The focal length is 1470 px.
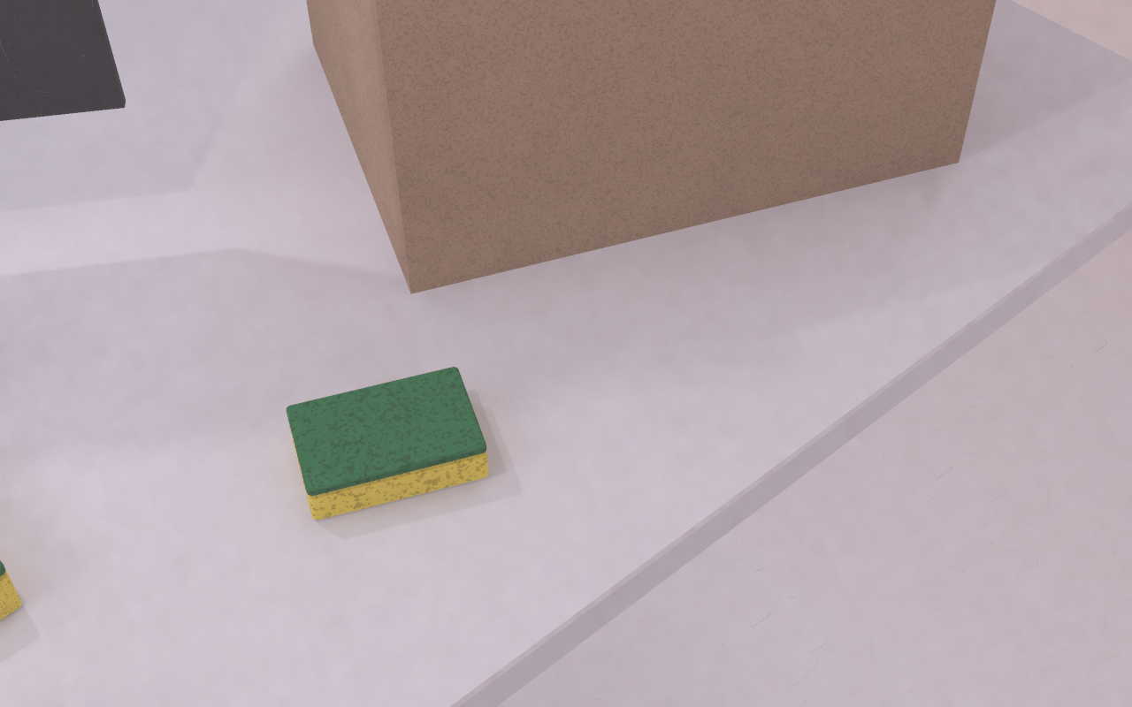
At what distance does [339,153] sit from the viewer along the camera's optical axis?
3.458ft

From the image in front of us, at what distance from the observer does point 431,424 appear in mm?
835

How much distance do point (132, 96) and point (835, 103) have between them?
52.4 centimetres

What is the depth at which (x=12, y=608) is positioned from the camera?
0.781 meters

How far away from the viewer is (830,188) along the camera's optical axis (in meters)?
1.013

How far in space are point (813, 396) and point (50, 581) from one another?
1.473 ft

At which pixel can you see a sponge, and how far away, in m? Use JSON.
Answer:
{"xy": [386, 442], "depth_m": 0.826}

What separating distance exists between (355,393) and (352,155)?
26.0 centimetres

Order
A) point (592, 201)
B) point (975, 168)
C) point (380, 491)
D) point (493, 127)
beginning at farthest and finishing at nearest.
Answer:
point (975, 168), point (592, 201), point (493, 127), point (380, 491)

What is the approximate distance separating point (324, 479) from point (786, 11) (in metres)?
0.394

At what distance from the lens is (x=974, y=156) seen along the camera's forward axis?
1043mm

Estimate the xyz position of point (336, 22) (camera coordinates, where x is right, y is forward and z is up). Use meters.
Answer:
(-0.153, 0.977, 0.220)

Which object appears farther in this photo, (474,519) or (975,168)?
(975,168)

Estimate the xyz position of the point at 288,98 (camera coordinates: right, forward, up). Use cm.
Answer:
(-20.8, 110.0, 19.1)

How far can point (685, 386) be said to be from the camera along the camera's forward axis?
0.892 meters

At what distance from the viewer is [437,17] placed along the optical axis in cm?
81.3

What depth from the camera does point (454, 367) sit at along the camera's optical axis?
2.842ft

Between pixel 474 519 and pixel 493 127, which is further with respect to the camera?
pixel 493 127
